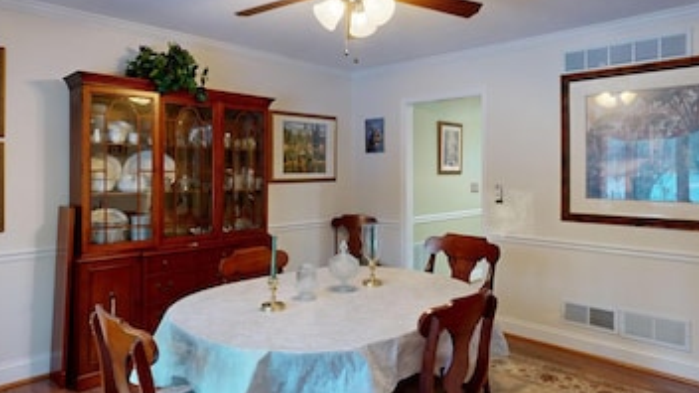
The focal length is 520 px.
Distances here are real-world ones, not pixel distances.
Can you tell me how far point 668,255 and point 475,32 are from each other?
1.98 metres

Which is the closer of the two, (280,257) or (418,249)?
(280,257)

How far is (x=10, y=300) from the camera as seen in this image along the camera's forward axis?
125 inches

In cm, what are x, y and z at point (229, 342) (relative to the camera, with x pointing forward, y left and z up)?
(179, 41, -50)

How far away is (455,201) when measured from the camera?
569 centimetres

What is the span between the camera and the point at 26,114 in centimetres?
313

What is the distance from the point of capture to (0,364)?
124 inches

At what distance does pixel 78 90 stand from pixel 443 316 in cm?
264

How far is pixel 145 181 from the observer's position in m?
3.41

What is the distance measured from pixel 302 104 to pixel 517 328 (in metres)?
2.66

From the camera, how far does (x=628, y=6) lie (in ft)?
10.6

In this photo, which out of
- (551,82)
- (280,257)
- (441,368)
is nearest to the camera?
(441,368)

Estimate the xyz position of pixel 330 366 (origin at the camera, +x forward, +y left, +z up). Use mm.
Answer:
(1768, 65, -564)

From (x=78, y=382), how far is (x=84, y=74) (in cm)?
185

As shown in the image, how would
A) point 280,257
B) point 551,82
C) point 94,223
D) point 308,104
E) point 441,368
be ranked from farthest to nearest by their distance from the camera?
1. point 308,104
2. point 551,82
3. point 94,223
4. point 280,257
5. point 441,368

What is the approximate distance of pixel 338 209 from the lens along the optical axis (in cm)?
520

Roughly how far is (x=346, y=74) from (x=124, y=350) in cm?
403

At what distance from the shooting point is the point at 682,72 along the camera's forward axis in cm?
330

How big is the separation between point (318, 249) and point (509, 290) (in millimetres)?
1772

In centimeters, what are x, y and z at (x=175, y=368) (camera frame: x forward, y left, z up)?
(195, 65, -64)

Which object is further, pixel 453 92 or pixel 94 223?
pixel 453 92

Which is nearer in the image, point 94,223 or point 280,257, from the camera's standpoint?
point 280,257

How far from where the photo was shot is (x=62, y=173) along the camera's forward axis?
10.9 ft
